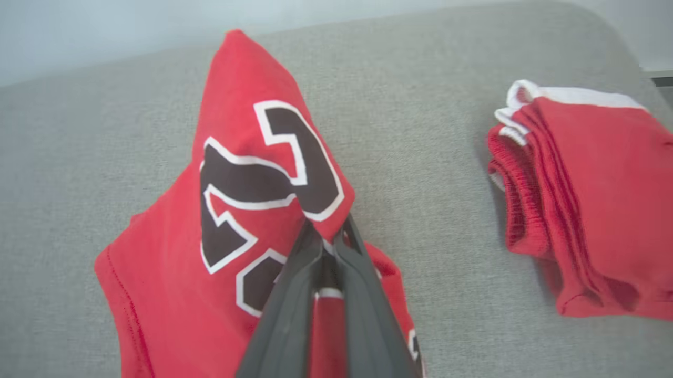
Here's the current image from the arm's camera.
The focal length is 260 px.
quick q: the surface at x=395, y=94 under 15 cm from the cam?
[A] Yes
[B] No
B
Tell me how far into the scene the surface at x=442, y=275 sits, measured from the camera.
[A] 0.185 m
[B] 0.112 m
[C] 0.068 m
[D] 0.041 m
A
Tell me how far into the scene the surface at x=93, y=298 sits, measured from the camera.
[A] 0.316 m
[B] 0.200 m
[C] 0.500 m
B
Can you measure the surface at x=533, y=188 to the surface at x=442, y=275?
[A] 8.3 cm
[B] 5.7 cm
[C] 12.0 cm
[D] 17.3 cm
A
